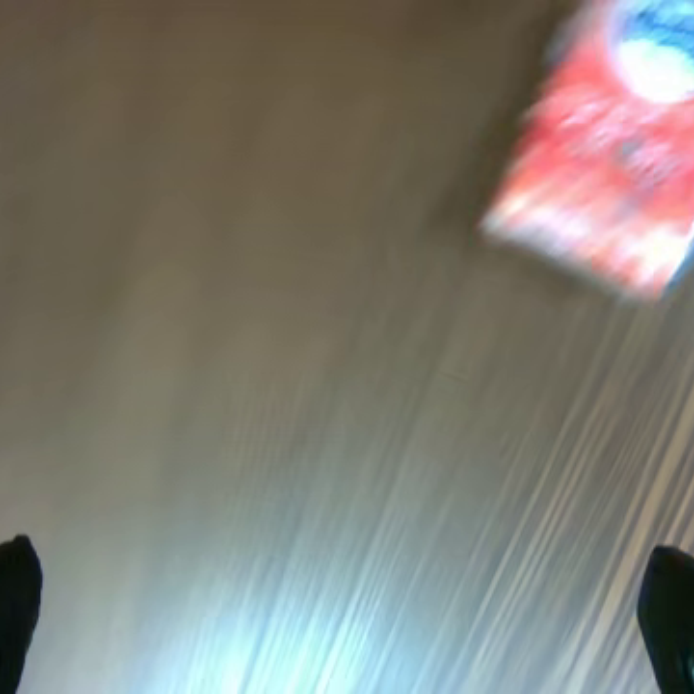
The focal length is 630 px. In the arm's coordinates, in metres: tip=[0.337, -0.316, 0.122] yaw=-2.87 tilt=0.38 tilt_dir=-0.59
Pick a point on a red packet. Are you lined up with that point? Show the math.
Red packet: at (660, 93)
Where the gripper would land: (432, 395)
Gap right in the picture ≈ 0.064 m
Gap up in the picture ≈ 0.094 m
Picture right, in the arm's axes = (cos(yaw), sin(yaw)) = (cos(-2.87), sin(-2.87)) = (-0.963, -0.268)
Picture up, in the arm's axes = (-sin(yaw), cos(yaw)) = (0.268, -0.963)
Move = gap right × picture right + gap up × picture up = 0.064 × (-0.963, -0.268) + 0.094 × (0.268, -0.963) = (-0.036, -0.108) m
Goal = tip + move = (0.337, -0.316) + (-0.036, -0.108) = (0.301, -0.424) m
Length of the move = √((-0.036)² + (-0.108)²) = 0.114 m
Lined up (within 0.02 m)? 0.114 ≥ 0.02, so no
